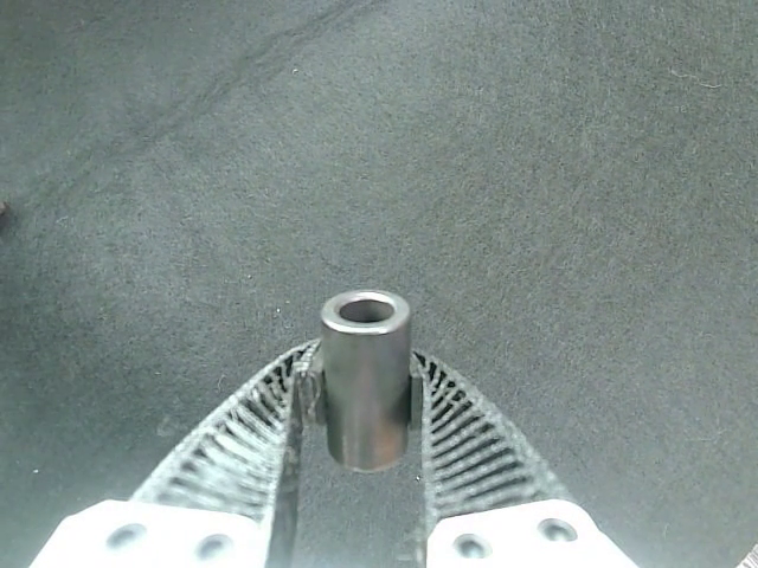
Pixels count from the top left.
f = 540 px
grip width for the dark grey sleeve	0.8 inches.
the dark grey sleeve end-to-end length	1.7 inches.
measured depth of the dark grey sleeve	4.5 inches.
